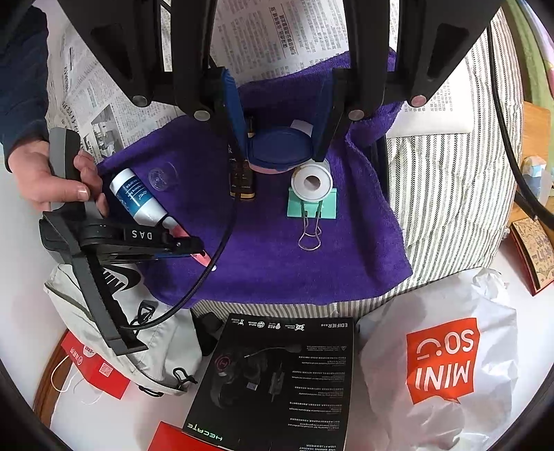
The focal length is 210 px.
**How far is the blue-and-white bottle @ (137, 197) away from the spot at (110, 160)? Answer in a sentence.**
I get 0.055 metres.

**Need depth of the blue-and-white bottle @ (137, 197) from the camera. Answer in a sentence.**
That's 0.197 metres.

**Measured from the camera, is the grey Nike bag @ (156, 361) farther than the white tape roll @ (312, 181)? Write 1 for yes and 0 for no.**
1

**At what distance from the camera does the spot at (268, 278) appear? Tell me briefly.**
About 0.241 metres from the camera.

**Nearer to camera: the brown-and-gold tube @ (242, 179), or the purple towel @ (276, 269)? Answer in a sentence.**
The brown-and-gold tube sits closer.

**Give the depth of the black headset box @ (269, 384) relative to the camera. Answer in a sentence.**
The depth is 0.209 metres.

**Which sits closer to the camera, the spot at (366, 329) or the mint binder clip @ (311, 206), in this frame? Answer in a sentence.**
Pretty sure it's the mint binder clip @ (311, 206).

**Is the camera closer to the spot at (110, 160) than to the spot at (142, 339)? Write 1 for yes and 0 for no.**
1

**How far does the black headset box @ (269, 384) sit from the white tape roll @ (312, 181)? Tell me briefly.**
Approximately 0.259 metres.

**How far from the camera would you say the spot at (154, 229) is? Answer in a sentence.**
It's about 0.152 metres away.

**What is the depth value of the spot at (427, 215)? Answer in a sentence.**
It's about 0.179 metres away.

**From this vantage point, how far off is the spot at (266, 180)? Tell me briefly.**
0.188 metres or so.

